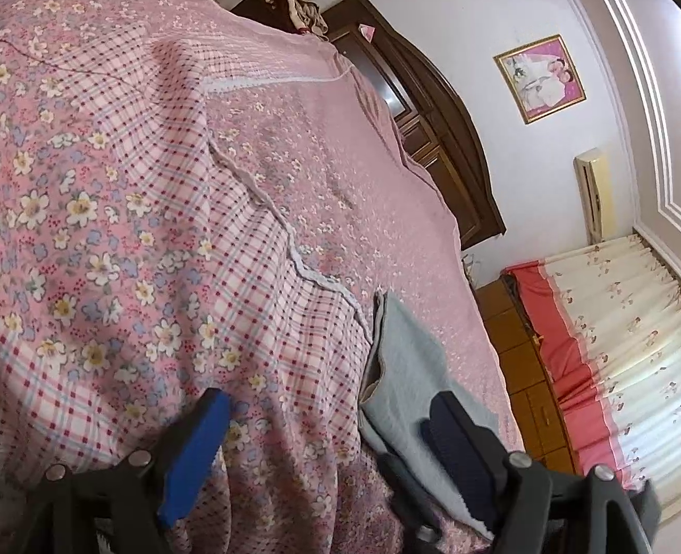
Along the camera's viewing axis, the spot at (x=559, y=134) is 72.6 in out.
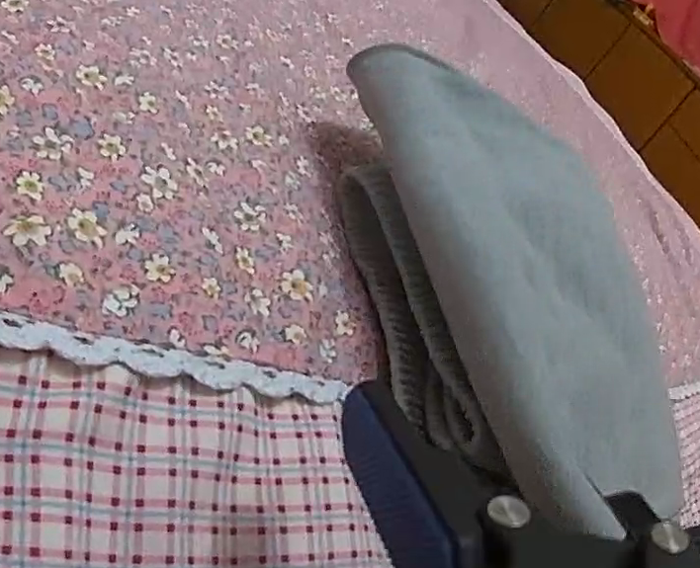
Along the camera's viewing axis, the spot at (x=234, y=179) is 9.0 in out.
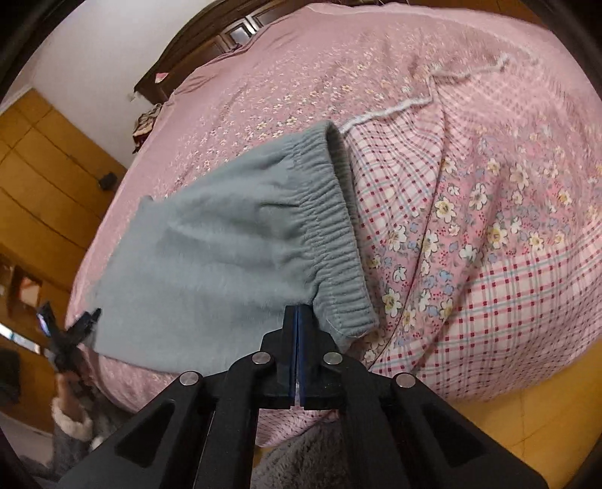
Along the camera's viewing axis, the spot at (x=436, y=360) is 3.5 in out.
